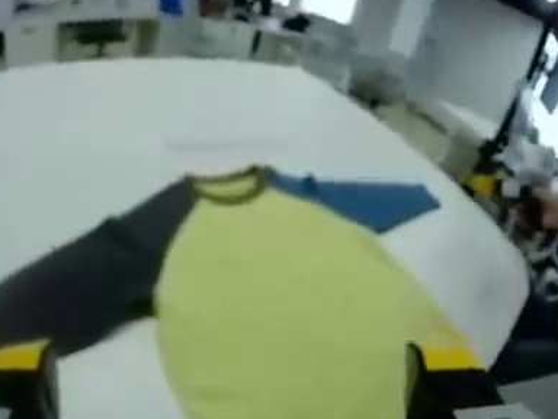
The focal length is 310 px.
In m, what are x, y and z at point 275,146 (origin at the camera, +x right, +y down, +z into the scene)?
(-0.006, -0.128, 0.620)

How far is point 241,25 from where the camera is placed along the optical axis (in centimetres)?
220.3

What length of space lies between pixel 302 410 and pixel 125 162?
1.393ft

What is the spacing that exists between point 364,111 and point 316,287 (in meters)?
0.834

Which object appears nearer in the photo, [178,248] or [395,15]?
[178,248]

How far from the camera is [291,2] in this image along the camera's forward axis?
5.302 meters

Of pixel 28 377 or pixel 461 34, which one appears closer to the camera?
pixel 28 377

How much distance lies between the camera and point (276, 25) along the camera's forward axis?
8.850ft

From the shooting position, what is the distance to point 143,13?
1829 millimetres

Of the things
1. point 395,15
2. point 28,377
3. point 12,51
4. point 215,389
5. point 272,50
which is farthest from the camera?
point 395,15

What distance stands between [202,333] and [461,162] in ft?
8.137

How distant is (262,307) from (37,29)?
2298 mm

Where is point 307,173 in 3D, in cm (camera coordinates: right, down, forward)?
(5.1, -6.3, 54.9)

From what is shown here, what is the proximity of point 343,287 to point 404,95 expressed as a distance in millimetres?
3507

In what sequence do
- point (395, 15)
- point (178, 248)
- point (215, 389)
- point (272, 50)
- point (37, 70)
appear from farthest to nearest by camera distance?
point (395, 15)
point (272, 50)
point (37, 70)
point (178, 248)
point (215, 389)

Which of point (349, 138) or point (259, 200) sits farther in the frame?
point (349, 138)

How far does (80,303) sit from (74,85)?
63.6 centimetres

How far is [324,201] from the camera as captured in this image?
0.513m

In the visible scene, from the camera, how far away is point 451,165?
2.273 meters

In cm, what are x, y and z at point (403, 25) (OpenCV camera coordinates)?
(187.2, -257.3, 358.3)

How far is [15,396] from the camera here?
0.049 m

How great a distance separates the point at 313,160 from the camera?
24.45 inches

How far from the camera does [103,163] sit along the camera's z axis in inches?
16.66
